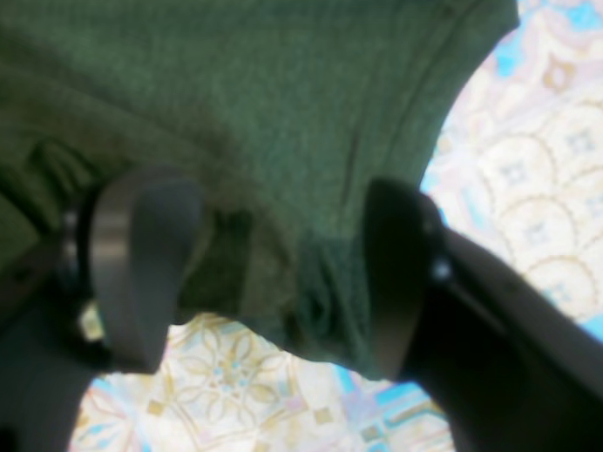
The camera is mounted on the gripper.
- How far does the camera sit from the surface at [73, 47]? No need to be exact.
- 19 centimeters
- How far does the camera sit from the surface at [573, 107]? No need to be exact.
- 21 centimeters
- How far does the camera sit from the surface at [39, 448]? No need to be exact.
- 7 centimeters
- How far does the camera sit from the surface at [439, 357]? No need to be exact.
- 9 centimeters
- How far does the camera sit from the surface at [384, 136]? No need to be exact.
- 20 centimeters
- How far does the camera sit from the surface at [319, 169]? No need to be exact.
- 20 centimeters
